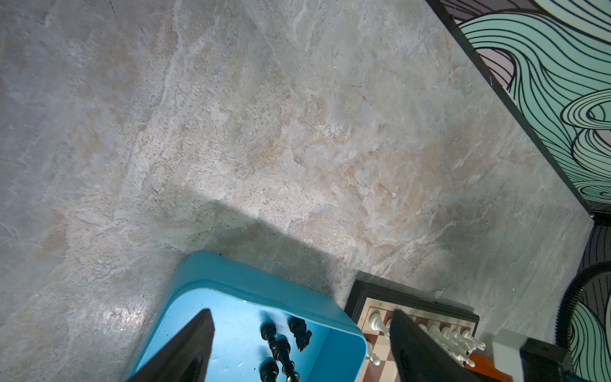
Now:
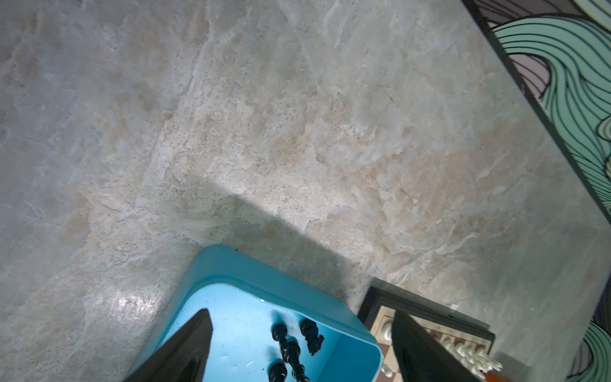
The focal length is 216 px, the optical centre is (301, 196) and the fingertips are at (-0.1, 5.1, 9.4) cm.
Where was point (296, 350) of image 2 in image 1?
[286, 348]
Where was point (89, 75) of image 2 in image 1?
[57, 92]
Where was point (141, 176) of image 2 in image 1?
[118, 189]
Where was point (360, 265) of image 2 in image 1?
[344, 260]
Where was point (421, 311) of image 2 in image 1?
[406, 300]
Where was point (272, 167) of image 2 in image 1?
[251, 171]
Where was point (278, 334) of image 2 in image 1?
[267, 333]
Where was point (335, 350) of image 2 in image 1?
[324, 344]
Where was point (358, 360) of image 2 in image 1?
[346, 352]
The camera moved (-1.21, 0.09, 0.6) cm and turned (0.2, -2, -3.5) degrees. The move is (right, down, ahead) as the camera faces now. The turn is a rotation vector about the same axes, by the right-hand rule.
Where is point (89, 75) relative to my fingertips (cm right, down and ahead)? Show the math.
Match in image 1: (57, 92)
Lens distortion: small
Without the rotation = (57, 92) rotated by (-0.2, 2, 3.5) degrees = (80, 83)
Parallax in x = 80 - 89 = -9 px, too small to triangulate
Depth by eye: about 14.3 cm
Right of the camera: about -14.1 cm
Down from the camera: about -7.6 cm
From the fingertips = (right, down, depth) - fingertips = (-14.1, -7.6, 14.3) - (-0.1, 5.1, 9.4) = (-14.0, -12.7, 4.9) cm
Between the fingers? no
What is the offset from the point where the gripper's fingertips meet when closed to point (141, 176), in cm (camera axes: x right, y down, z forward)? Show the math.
Match in image 1: (118, 189)
Lens distortion: small, but non-square pixels can throw off triangulation
Depth by eye: about 16.1 cm
Right of the camera = (x - centre x) * depth / focal length = (141 - 301) * 16.1 / 216 = -11.9 cm
Down from the camera = (y - centre y) * depth / focal length = (176 - 196) * 16.1 / 216 = -1.5 cm
From the fingertips = (right, down, depth) - fingertips = (-11.9, -1.5, 16.1) - (-0.1, 5.1, 9.4) = (-11.8, -6.6, 6.7) cm
Between the fingers? no
